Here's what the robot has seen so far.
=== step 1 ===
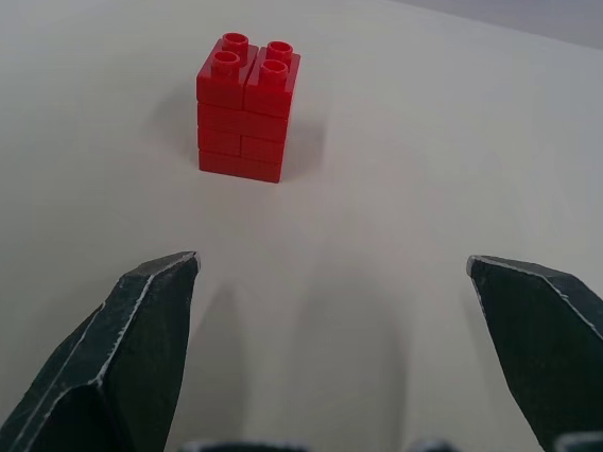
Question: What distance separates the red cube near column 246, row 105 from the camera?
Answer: 13.8 cm

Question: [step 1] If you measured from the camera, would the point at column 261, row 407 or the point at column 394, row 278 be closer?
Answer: the point at column 261, row 407

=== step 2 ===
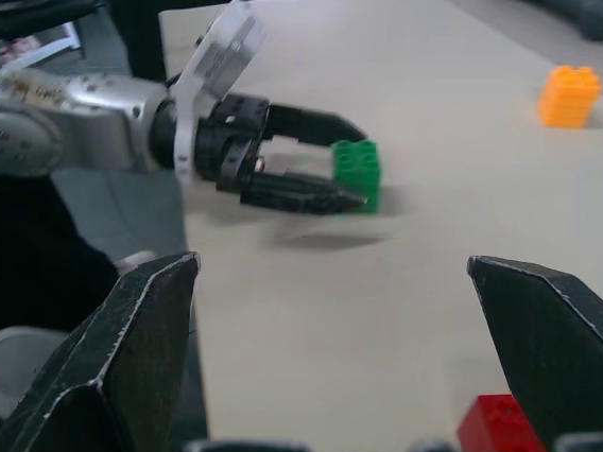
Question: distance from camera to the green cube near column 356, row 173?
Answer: 26.5 cm

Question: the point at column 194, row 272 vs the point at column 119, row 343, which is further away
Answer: the point at column 194, row 272

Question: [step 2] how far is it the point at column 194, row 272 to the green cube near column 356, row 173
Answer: 18.4 cm

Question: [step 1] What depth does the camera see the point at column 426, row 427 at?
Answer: 10.2 cm

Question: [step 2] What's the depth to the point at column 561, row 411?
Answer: 7.1 cm

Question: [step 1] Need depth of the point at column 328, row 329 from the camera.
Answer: 11.6 cm

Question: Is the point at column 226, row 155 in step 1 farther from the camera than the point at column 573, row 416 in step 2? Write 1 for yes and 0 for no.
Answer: 1

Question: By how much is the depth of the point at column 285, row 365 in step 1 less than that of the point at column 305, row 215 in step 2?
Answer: 18.4 cm

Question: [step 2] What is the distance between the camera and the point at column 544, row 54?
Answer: 45.1 cm

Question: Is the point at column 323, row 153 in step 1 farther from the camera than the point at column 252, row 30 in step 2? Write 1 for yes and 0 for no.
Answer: 0

